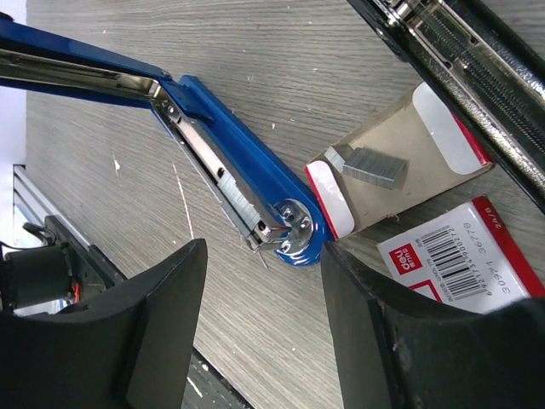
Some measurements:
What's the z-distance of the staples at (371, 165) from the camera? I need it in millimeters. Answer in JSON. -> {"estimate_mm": 137}
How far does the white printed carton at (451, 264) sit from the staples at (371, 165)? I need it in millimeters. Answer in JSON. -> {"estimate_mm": 48}
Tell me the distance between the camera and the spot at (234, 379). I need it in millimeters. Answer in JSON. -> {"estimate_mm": 224}
